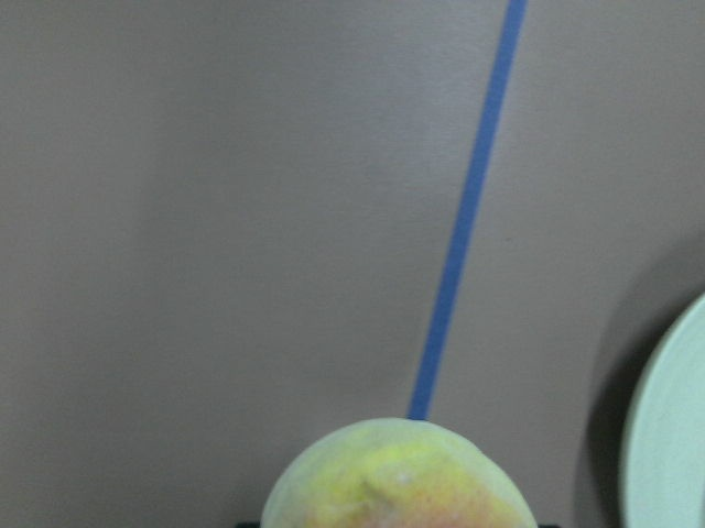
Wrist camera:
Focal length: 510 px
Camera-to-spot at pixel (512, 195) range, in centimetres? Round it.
About 27 centimeters.
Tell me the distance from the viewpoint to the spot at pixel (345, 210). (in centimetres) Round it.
The camera is 26 centimeters from the spot at pixel (345, 210).
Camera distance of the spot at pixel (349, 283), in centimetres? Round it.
Looks like 26 centimeters.
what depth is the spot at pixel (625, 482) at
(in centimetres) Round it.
24 centimeters from the camera.
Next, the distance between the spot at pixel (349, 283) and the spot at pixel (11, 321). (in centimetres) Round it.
approx 16 centimeters
